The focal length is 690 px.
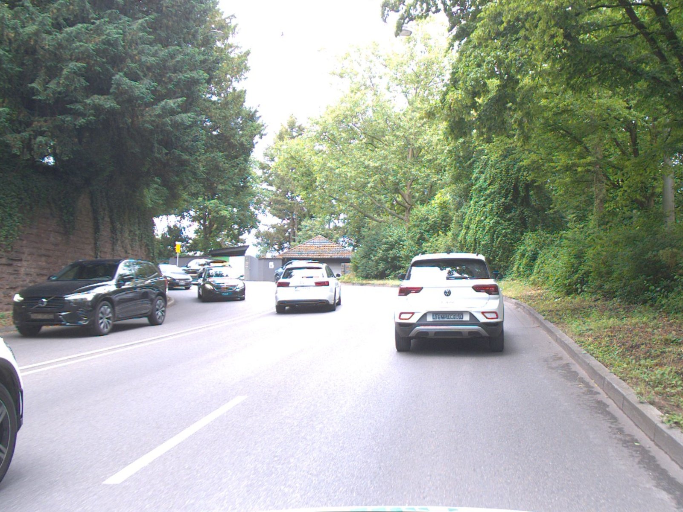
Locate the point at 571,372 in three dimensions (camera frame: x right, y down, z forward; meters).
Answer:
(2.97, 1.43, 8.78)

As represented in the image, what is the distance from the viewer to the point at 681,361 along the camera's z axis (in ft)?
27.0

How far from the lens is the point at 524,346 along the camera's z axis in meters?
11.5

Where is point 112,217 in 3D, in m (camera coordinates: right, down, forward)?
(-7.73, -1.25, 23.57)

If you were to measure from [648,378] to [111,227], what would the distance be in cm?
1952

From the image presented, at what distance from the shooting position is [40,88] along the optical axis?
16.3 m

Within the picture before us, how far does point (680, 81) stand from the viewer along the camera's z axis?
15401 millimetres

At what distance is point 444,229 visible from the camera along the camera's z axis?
38.0m

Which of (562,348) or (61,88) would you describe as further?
(61,88)

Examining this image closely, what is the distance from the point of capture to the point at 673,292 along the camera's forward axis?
13139 millimetres

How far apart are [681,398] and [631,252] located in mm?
8726

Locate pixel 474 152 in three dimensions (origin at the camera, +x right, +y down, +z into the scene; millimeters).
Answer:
(6291, -4654, 32208)

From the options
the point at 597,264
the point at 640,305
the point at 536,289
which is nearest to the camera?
the point at 640,305

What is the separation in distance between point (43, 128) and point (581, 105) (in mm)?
14300

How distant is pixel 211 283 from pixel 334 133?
618 inches

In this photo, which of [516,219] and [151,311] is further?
[516,219]

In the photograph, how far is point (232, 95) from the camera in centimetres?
2682

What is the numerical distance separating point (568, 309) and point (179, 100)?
40.2ft

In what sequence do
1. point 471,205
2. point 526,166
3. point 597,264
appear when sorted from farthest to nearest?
point 471,205 > point 526,166 > point 597,264

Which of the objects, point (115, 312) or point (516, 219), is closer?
point (115, 312)

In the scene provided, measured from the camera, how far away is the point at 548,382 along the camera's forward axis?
8.34 meters

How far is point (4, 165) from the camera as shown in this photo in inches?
721

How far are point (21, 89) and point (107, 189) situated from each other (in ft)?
21.1
